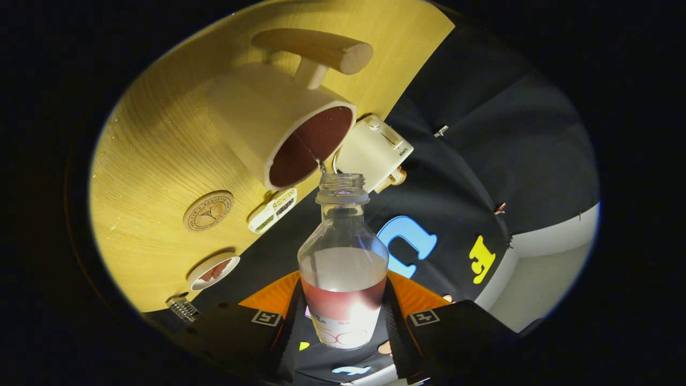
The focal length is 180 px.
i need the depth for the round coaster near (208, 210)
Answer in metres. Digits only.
0.173

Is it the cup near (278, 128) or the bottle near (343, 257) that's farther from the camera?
bottle

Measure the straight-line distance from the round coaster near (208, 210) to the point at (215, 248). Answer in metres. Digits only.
0.116

